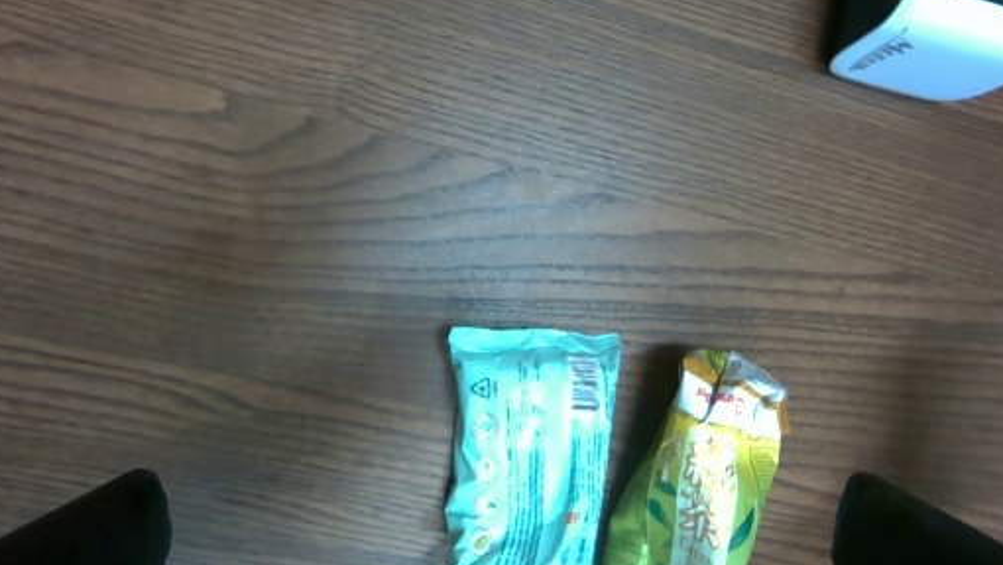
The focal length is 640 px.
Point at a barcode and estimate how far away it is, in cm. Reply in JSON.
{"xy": [583, 367], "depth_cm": 29.6}
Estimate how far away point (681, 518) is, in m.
0.282
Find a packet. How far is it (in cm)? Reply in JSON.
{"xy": [535, 375], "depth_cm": 28.9}
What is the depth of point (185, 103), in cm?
27.9
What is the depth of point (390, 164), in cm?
29.7
